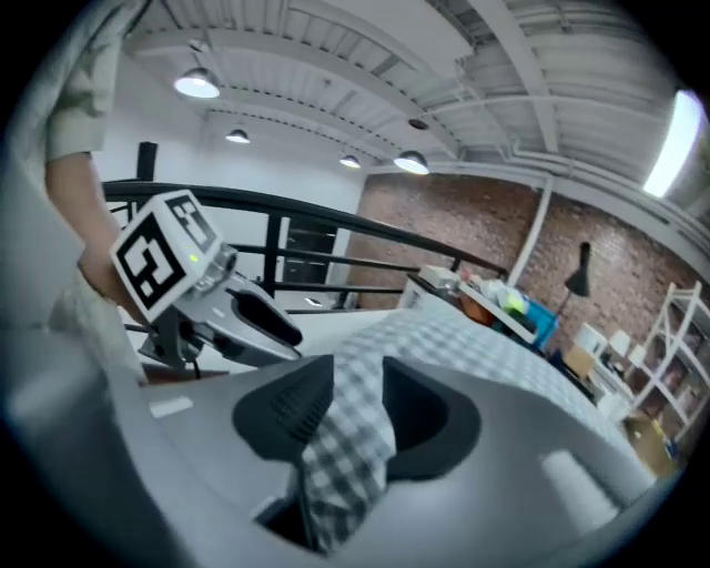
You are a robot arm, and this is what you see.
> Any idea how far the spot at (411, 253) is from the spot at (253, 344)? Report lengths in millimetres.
4082
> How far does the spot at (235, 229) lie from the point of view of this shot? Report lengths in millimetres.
4697
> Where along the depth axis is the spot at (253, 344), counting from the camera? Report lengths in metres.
0.124
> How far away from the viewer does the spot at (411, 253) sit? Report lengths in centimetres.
391.8
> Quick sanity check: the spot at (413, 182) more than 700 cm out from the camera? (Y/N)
N
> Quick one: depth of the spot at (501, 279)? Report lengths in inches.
85.1
